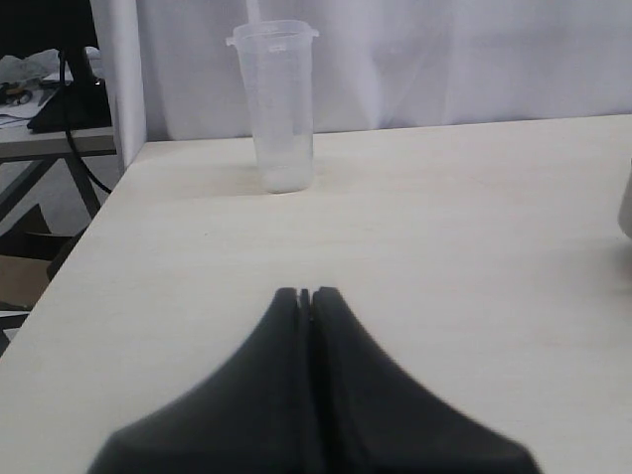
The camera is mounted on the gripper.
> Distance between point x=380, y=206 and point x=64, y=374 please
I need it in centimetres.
31.9 cm.
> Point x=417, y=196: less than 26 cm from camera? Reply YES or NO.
NO.
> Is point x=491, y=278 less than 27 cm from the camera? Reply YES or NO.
NO.
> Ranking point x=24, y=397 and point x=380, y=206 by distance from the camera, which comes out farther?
Point x=380, y=206.
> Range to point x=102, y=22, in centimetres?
56.2 cm.
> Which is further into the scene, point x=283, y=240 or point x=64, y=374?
Point x=283, y=240.
